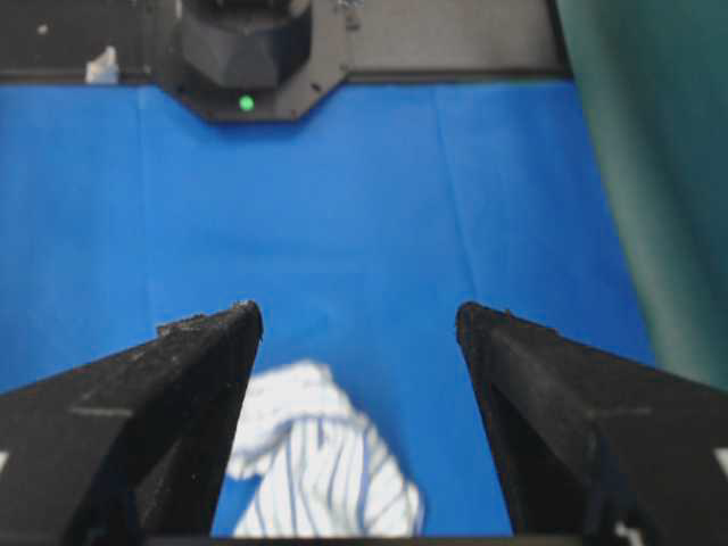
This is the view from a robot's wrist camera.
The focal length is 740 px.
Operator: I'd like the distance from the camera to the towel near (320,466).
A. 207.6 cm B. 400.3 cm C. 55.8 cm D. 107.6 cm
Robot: C
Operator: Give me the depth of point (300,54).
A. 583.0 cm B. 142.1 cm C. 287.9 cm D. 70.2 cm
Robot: D
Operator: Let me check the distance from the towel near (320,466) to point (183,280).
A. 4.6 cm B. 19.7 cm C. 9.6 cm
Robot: B
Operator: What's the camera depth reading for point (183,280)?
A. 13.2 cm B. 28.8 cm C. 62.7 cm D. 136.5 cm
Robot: C
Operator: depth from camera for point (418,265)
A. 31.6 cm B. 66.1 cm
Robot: B
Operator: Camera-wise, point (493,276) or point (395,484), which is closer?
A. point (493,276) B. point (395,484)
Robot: B
